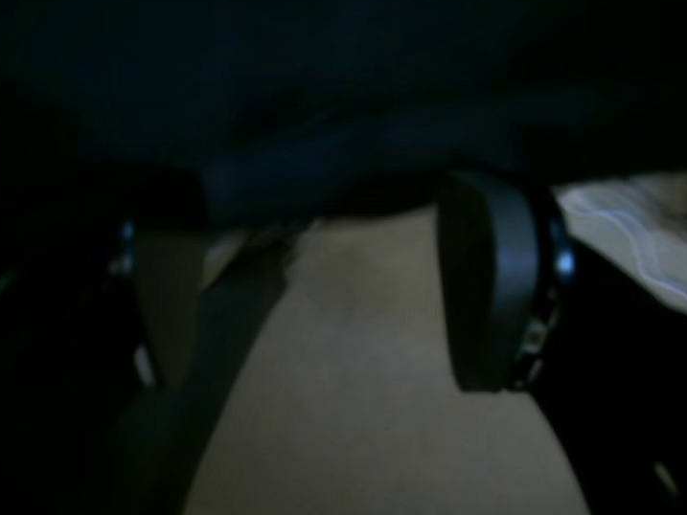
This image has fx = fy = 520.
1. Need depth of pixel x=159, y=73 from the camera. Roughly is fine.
Pixel x=159, y=73 sits about 119 millimeters away.
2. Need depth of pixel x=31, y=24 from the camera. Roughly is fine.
Pixel x=31, y=24 sits about 119 millimeters away.
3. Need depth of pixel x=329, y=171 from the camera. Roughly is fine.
Pixel x=329, y=171 sits about 120 millimeters away.
